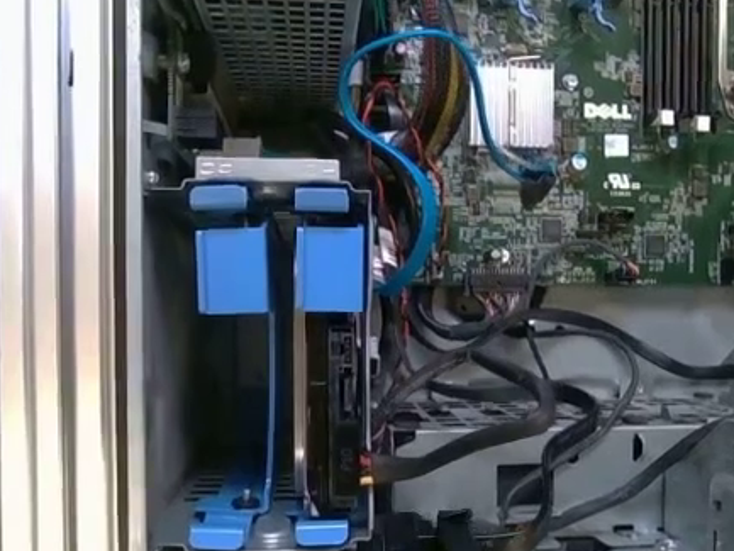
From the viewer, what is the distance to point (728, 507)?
0.738 ft

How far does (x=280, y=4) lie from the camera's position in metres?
0.219

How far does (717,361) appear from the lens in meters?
0.374

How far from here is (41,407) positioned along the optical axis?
342 mm

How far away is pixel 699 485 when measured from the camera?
24.8 centimetres

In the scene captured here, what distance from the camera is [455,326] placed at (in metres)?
0.344

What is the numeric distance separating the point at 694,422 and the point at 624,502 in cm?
4.8

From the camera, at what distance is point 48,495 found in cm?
33.9

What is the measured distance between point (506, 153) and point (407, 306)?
94 millimetres

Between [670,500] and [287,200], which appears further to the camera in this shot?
[670,500]

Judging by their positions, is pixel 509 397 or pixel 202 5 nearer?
pixel 202 5

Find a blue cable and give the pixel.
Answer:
(405,156)

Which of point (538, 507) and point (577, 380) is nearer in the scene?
point (538, 507)

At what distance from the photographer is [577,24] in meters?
0.362

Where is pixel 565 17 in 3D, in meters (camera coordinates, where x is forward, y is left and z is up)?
(0.361, -0.104, 0.134)

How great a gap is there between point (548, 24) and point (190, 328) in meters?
0.241

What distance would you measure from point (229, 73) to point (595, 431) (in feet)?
0.680

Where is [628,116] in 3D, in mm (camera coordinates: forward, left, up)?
(363, -139, 84)
